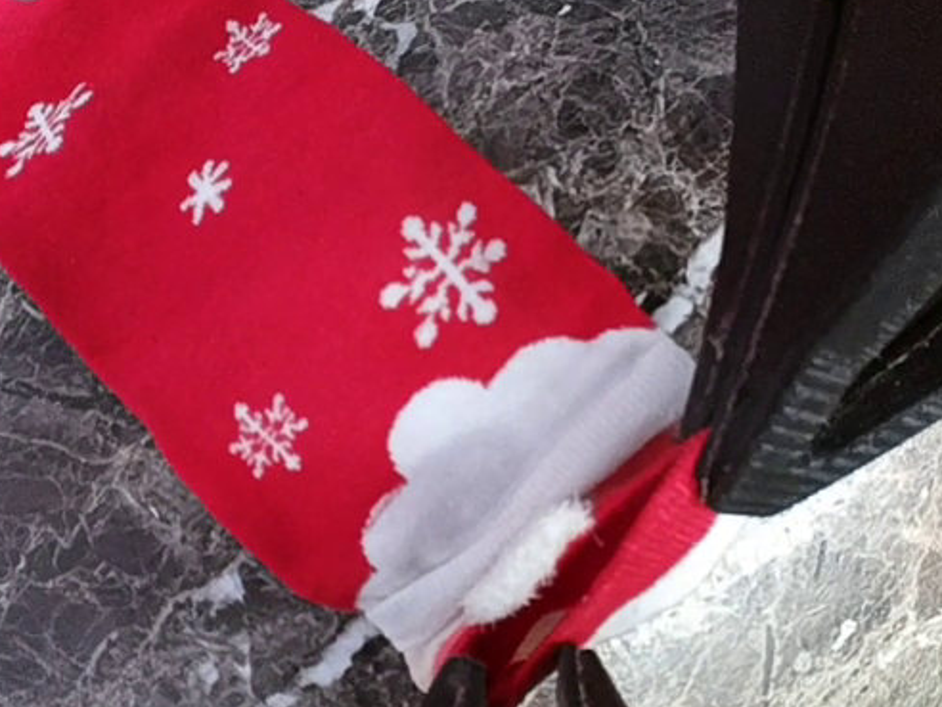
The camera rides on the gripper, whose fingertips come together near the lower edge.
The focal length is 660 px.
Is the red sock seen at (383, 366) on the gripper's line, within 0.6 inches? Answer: No.
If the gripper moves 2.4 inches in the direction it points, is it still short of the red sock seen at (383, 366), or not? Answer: No.
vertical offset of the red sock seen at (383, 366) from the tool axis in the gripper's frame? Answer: Up 1.2 inches.
